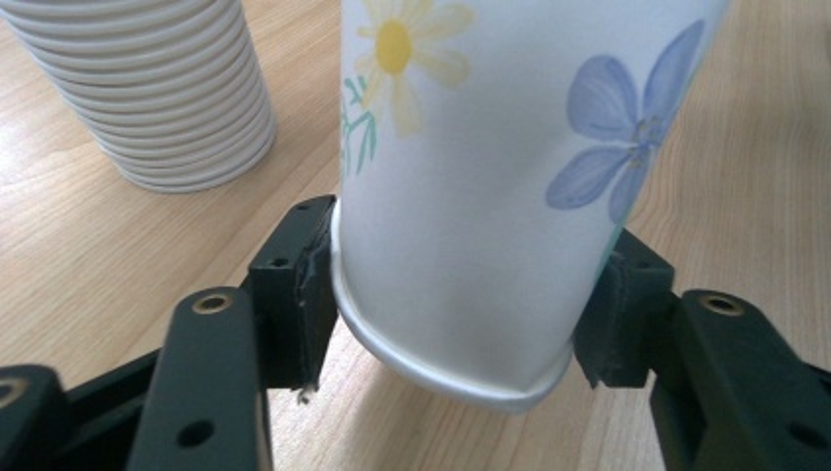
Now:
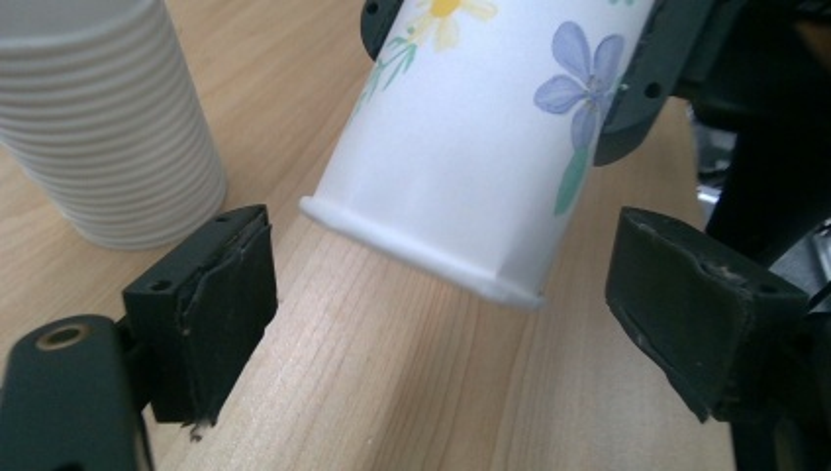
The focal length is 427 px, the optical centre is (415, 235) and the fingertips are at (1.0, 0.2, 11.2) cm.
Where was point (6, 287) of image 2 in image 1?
[44, 220]
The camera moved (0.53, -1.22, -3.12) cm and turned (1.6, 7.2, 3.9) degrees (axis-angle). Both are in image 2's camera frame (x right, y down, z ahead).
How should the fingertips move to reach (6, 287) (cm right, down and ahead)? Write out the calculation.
In image 1: (44, 220)
Lens distortion: small
With the camera's turn undone = (44, 220) rotated by (-1.6, -7.2, -3.9) degrees = (-62, 261)
Parallax in x = -62 - 6 = -68 px
Pixels from centre = -62 - 415 = -477 px
Depth = (focal length * move right - pixels from centre * move ahead) / parallax = (427 * 0.53 - (-477) * (-3.12)) / (-68) = (226.31 - 1488.24) / (-68) = -1261.93 / (-68) = 18.6 cm
Right of the camera ~ -18.0 cm
Down from the camera ~ 2.3 cm
Offset = (right, down, depth) - fingertips = (-18.0, 2.3, 18.6) - (1.0, 0.2, 11.2) = (-19.0, 2.1, 7.4) cm
Between the fingers? no
